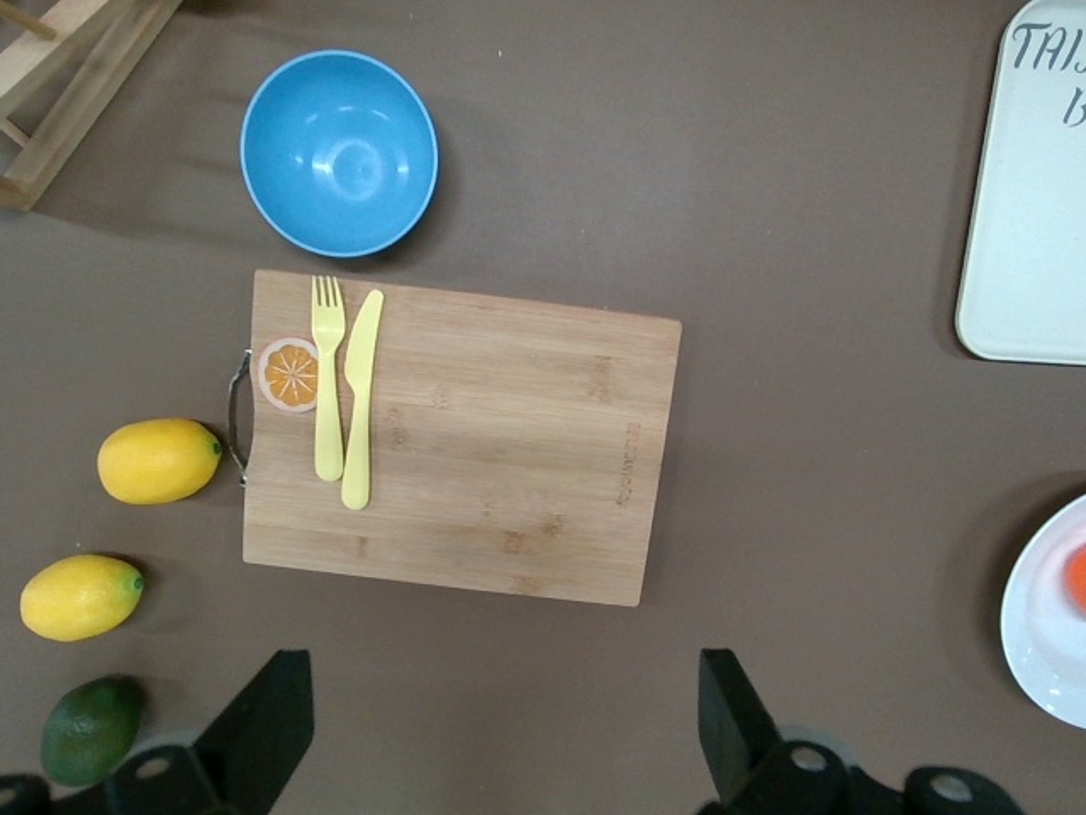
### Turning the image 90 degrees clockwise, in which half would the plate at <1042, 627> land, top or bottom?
bottom

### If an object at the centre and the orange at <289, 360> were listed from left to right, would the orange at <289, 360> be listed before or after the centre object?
before

